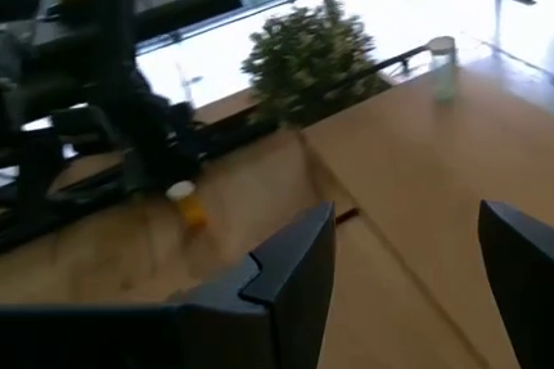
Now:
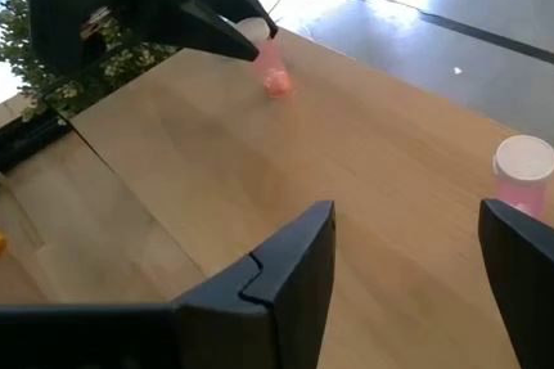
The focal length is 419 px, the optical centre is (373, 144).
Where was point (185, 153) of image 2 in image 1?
[407, 179]
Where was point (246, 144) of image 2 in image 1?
[465, 183]
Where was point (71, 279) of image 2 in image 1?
hidden
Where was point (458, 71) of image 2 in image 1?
out of view
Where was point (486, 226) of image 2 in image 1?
on the gripper
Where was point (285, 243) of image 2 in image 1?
on the gripper
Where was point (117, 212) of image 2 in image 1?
[297, 216]
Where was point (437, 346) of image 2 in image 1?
out of view
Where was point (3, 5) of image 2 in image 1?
[263, 30]
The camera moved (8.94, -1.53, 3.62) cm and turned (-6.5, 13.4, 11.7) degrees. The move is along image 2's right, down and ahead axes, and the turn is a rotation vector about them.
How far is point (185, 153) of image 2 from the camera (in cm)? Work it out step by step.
Match in image 1: (407, 179)
Lens distortion: small
Corrected for the turn = (407, 179) rotated by (6.5, -13.4, -11.7) degrees = (311, 134)
Parallax in x = 311 - 185 = 126 px
Pixels from centre = 311 - 373 = -62 px
Depth = (focal length * move right - pixels from centre * move ahead) / parallax = (419 * 8.94 - (-62) * 3.62) / 126 = (3745.86 - (-224.44)) / 126 = 3970.3 / 126 = 31.5 cm
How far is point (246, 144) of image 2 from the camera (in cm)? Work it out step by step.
Match in image 1: (465, 183)
Lens distortion: small
Corrected for the turn = (465, 183) rotated by (6.5, -13.4, -11.7) degrees = (367, 126)
Parallax in x = 367 - 246 = 121 px
Pixels from centre = 367 - 373 = -6 px
Depth = (focal length * move right - pixels from centre * move ahead) / parallax = (419 * 8.94 - (-6) * 3.62) / 121 = (3745.86 - (-21.72)) / 121 = 3767.58 / 121 = 31.1 cm
